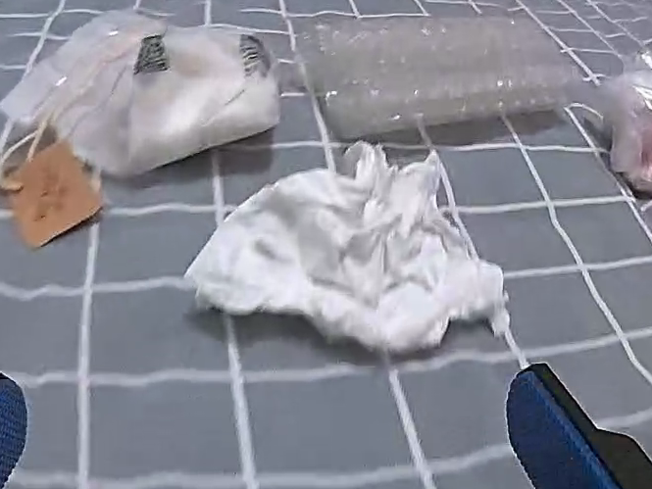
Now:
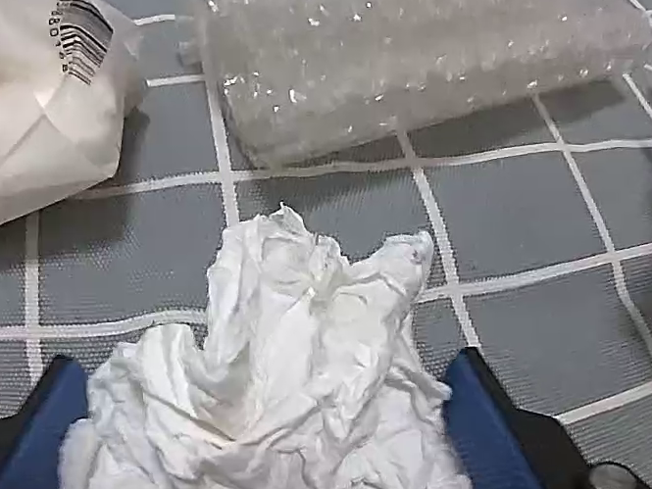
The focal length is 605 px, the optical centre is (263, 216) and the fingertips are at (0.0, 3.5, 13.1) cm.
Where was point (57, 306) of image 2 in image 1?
[233, 196]
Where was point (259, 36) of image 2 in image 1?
[349, 68]
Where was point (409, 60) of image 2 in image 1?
[429, 85]
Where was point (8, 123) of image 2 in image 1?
[216, 95]
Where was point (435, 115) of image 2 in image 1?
[443, 117]
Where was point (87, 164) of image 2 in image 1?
[265, 117]
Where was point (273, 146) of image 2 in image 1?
[351, 128]
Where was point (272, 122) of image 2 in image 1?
[356, 111]
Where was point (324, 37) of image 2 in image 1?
[384, 70]
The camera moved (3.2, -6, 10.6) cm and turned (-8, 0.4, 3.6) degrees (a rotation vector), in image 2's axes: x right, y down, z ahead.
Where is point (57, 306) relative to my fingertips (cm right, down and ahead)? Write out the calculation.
Same point in image 1: (233, 196)
Lens distortion: small
With the camera's turn undone = (233, 196) rotated by (8, -0.4, -3.6) degrees = (224, 113)
Disparity in y = 113 - 306 = -193 px
Pixels from centre = 113 - 216 = -103 px
Depth = (focal length * move down - pixels from centre * move ahead) / disparity = (605 * (-6) - (-103) * 10.6) / (-193) = (-3630 - (-1091.8)) / (-193) = -2538.2 / (-193) = 13.2 cm
Right of the camera ~ -4.7 cm
Down from the camera ~ 2.1 cm
From the fingertips = (right, down, depth) - fingertips = (-4.7, 2.1, 13.2) - (0.0, 3.5, 13.1) = (-4.7, -1.4, 0.1) cm
Between the fingers? maybe
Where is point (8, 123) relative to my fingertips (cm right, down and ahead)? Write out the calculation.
Same point in image 1: (216, 95)
Lens distortion: too large to triangulate
Depth by eye ~ 12.3 cm
Right of the camera ~ -5.6 cm
Down from the camera ~ -2.0 cm
From the fingertips = (right, down, depth) - fingertips = (-5.6, -2.0, 12.3) - (0.0, 3.5, 13.1) = (-5.6, -5.5, -0.8) cm
Between the fingers? no
